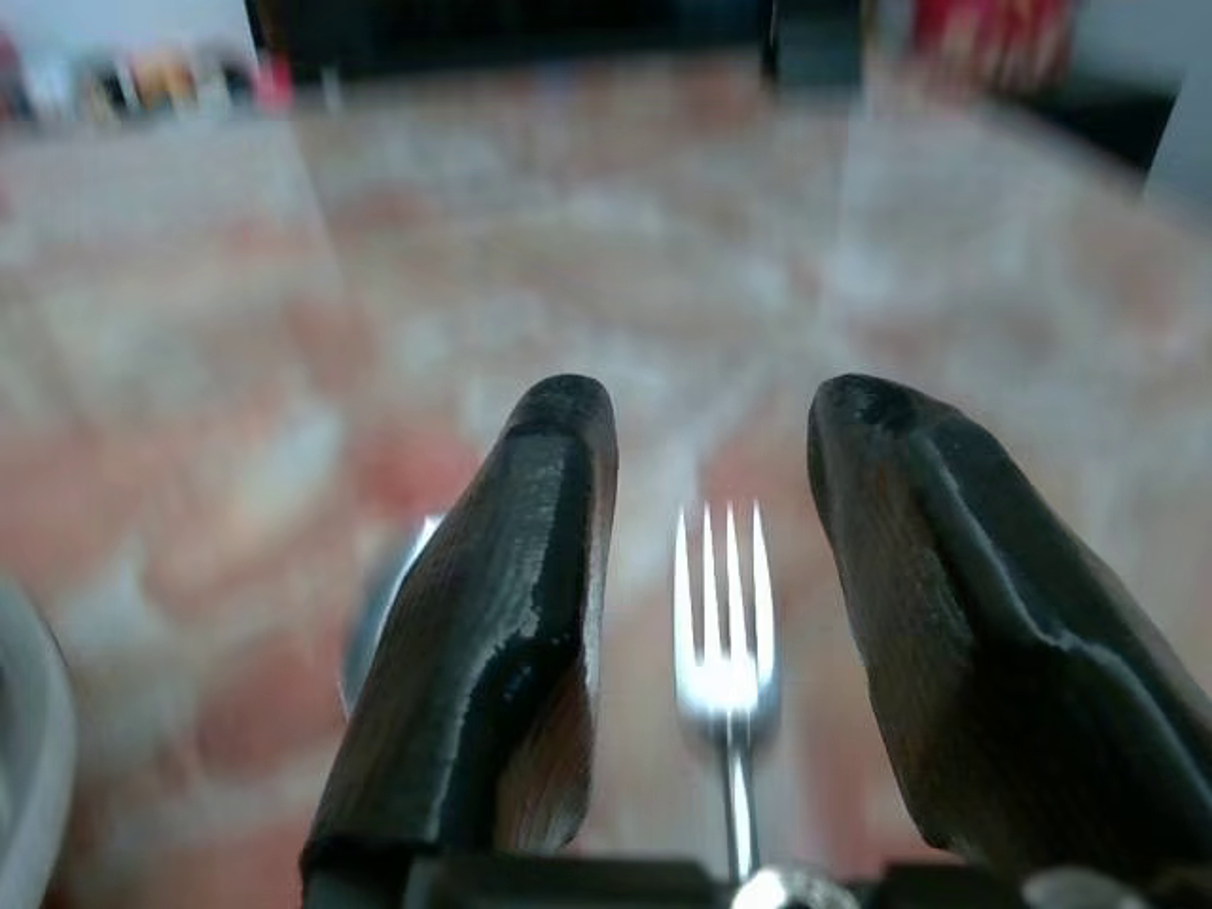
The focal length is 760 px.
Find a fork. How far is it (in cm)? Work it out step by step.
Position in the image: (726, 690)
Edges: (677, 695), (777, 690)
Size in pixels = sqrt((777 - 677)^2 + (695 - 690)^2) = 100 px
Real size ≈ 2.2 cm
Depth = focal length * real size / size in pixels = 760 * 2.2 / 100 = 16.7 cm
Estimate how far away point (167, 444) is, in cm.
27.3
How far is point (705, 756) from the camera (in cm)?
15.7
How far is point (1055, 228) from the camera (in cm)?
36.3
